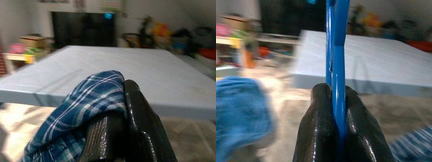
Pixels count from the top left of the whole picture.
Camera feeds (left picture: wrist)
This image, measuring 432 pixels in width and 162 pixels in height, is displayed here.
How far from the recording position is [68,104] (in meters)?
0.07

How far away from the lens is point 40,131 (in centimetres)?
7.6

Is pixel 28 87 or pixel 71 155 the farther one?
pixel 28 87

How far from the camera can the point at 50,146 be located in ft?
0.24

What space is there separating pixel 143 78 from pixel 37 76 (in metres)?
0.38

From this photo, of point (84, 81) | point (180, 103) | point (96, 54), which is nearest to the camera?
point (84, 81)

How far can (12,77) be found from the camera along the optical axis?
17.73 inches

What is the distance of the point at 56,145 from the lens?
0.07 meters

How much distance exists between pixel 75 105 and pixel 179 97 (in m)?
0.40

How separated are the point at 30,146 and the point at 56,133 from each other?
0.85 inches

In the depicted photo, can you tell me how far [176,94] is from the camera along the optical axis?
409mm

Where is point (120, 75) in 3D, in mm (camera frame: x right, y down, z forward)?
(9, -4, 99)

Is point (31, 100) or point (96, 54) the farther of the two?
point (96, 54)

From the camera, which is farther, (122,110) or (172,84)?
(172,84)

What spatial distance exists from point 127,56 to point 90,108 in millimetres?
803

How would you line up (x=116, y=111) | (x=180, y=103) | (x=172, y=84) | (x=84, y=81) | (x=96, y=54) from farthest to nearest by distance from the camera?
(x=96, y=54)
(x=172, y=84)
(x=180, y=103)
(x=84, y=81)
(x=116, y=111)

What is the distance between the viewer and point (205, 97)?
16.07 inches

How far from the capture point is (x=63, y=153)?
0.234 ft

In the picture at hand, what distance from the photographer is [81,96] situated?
0.241 ft

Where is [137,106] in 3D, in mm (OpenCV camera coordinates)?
(14, 12, 64)

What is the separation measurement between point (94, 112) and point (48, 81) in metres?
0.42

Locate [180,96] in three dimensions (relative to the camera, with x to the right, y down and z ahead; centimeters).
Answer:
(21.5, 4.8, 40.0)
